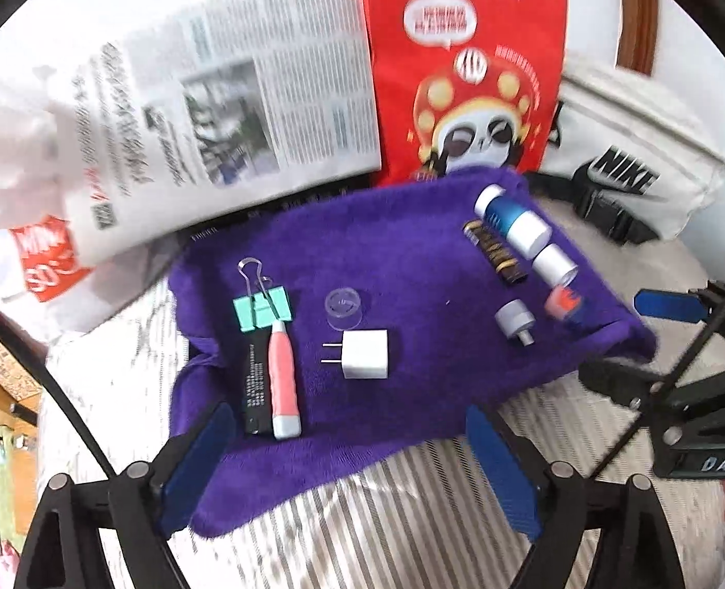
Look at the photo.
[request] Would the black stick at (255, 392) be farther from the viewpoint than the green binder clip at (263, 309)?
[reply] no
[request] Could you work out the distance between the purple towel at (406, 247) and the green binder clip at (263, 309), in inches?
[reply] around 5.4 inches
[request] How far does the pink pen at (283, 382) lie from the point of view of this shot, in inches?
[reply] around 7.6 inches
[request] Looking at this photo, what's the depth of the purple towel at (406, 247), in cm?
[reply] around 28.6 centimetres
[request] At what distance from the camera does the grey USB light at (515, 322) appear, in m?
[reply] around 0.209 metres
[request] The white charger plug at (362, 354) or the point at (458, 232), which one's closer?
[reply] the white charger plug at (362, 354)
